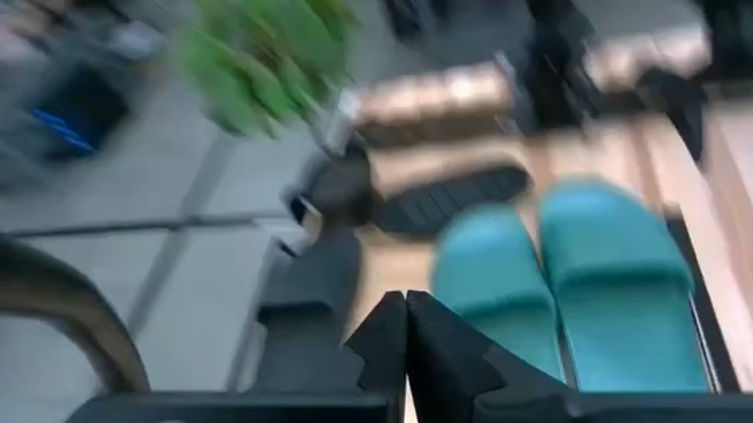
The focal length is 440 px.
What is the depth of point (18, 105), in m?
2.767
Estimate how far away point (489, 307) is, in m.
0.354
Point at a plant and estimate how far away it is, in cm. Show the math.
Location: (267, 35)
Opposite edges: (186, 62), (343, 62)
Apparent span = 343 - 186 = 157 px
True span ≈ 15.4 cm
Distance from the camera = focal length × true span / apparent span = 440 × 15.4 / 157 = 43.2 cm
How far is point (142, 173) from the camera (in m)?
2.798
